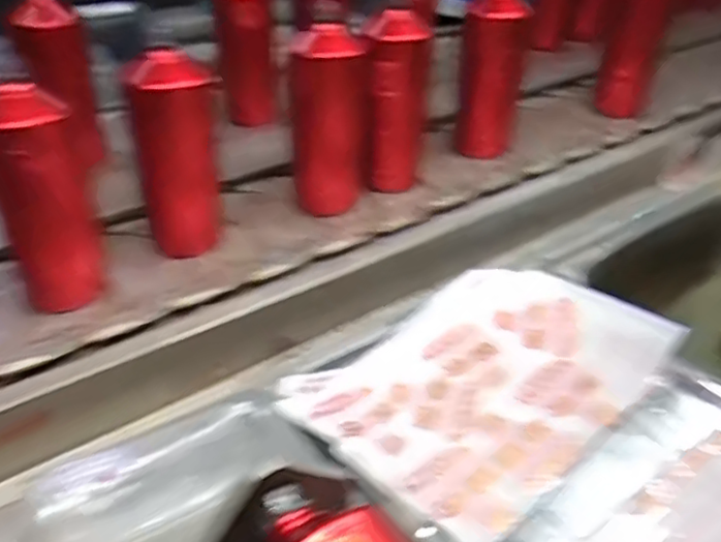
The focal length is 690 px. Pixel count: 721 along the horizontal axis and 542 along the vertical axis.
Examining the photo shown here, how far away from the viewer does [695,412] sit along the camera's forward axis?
54.5 centimetres

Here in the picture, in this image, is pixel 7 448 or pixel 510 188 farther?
pixel 510 188

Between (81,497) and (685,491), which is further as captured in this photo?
(685,491)

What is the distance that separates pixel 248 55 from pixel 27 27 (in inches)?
10.16

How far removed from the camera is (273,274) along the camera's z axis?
66.0 centimetres

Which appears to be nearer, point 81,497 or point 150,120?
point 81,497

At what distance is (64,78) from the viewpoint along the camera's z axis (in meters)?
0.78

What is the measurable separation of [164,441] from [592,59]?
3.152 feet

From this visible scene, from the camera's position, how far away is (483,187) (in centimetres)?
82.3

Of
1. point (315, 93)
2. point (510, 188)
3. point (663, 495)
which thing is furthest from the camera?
point (510, 188)

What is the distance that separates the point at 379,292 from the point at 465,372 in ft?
0.58

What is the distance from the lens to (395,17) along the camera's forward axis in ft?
2.39

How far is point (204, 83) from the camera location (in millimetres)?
610

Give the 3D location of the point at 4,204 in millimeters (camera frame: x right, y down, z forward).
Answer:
(-293, -55, 567)

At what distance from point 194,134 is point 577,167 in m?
0.48

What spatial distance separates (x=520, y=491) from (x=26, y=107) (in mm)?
467

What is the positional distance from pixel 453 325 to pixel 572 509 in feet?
0.66

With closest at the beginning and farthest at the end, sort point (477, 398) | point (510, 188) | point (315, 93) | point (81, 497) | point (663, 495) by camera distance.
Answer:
point (81, 497)
point (663, 495)
point (477, 398)
point (315, 93)
point (510, 188)

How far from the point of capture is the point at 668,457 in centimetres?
51.6

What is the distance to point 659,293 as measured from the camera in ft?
3.38

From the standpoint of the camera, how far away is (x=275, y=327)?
659 millimetres

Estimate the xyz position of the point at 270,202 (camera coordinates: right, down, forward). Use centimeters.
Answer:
(-10.2, -7.7, 78.0)

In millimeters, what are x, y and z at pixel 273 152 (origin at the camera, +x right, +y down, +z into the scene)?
(-108, -146, 856)
